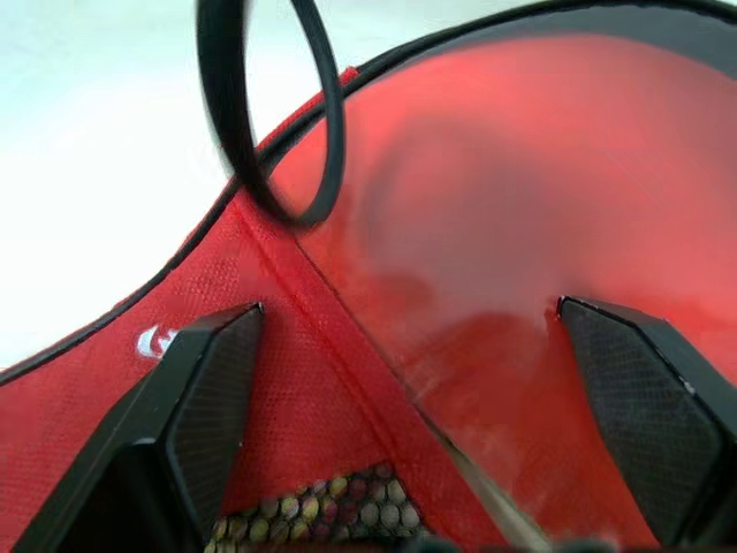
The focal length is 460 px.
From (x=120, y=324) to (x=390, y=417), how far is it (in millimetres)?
69

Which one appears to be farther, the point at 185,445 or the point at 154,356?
the point at 154,356

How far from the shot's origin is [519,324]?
10.3cm

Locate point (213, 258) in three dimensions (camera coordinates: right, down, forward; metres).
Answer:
(-0.036, -0.004, 0.111)

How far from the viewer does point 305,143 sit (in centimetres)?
11.8

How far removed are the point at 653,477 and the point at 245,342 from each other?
0.074 metres

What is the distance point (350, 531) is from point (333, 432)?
21mm

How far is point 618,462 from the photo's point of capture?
7.9 cm

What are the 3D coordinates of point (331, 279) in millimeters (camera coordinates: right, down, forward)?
(-7, 1, 107)

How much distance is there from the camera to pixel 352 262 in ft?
0.356

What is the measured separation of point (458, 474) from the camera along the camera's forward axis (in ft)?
0.295

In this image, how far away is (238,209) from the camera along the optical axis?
11.5cm

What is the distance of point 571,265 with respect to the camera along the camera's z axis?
0.109 meters

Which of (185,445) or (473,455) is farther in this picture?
(473,455)

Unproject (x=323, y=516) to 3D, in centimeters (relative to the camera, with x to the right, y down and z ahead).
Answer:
(-0.8, 5.0, 9.4)

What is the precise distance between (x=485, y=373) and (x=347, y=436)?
33 mm

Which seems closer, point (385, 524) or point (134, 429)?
point (134, 429)

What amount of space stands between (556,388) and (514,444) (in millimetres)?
15

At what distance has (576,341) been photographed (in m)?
0.093

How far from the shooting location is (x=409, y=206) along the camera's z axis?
113 mm

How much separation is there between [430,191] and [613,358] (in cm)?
5.6
